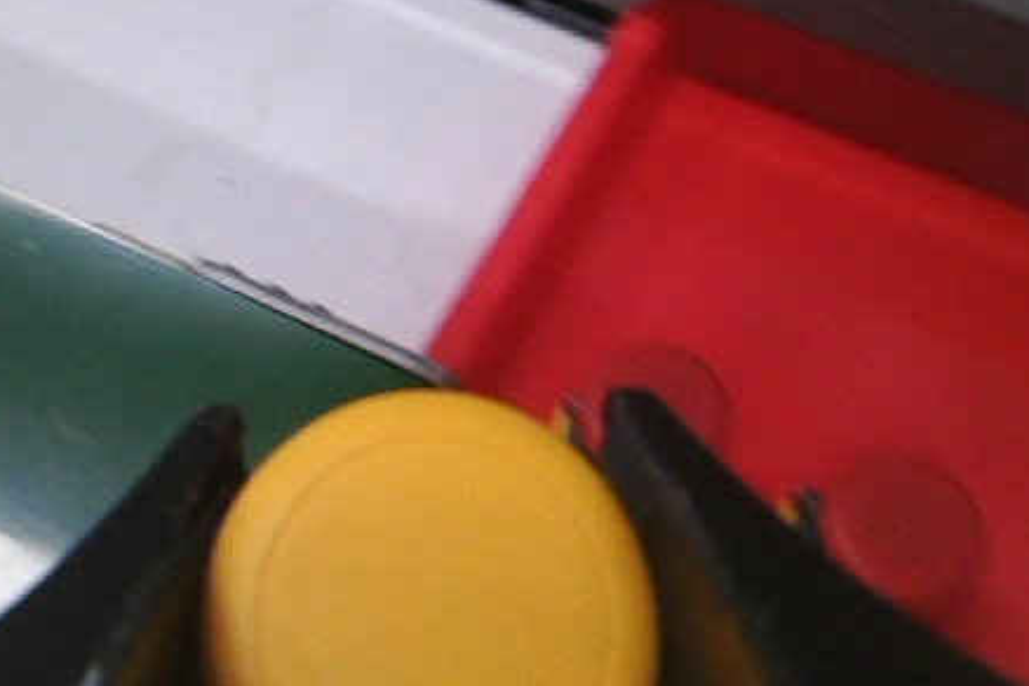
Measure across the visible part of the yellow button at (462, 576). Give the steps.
Physical span ≈ 3.4 cm
Opposite edges: (210, 576), (647, 576)
Span in the image = 647 - 210 = 437 px
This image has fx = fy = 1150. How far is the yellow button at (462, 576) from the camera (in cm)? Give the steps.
Distance from the camera = focal length · physical span / span in the image = 1150 · 3.4 / 437 = 8.9 cm
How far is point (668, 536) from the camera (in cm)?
9.0
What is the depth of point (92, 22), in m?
0.437
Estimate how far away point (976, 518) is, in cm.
27.4
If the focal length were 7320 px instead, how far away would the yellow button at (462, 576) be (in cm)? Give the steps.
Distance from the camera = focal length · physical span / span in the image = 7320 · 3.4 / 437 = 57.0 cm
